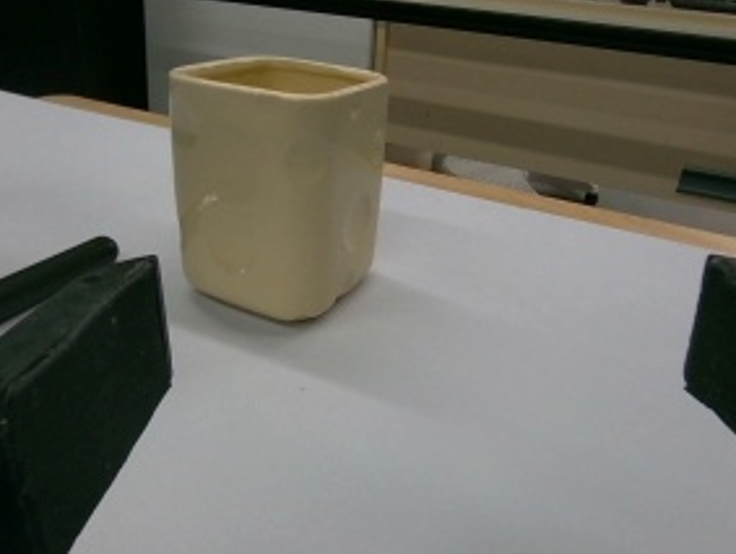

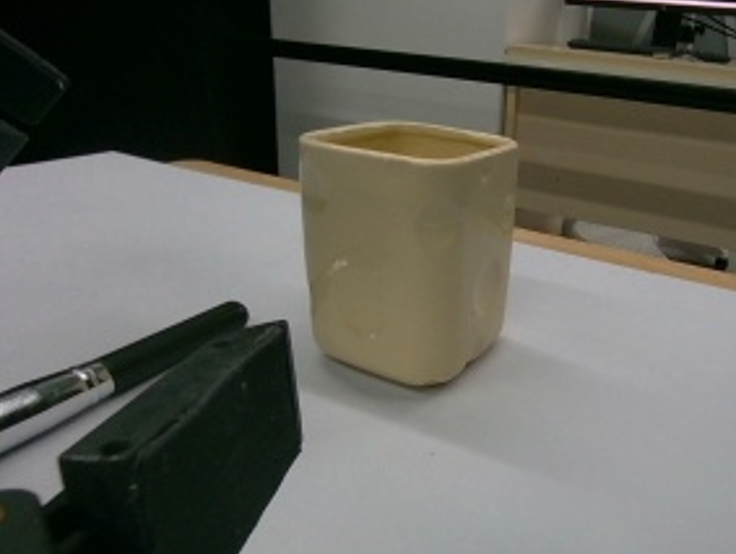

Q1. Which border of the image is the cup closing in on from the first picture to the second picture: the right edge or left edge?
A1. right edge

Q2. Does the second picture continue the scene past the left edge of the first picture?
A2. yes

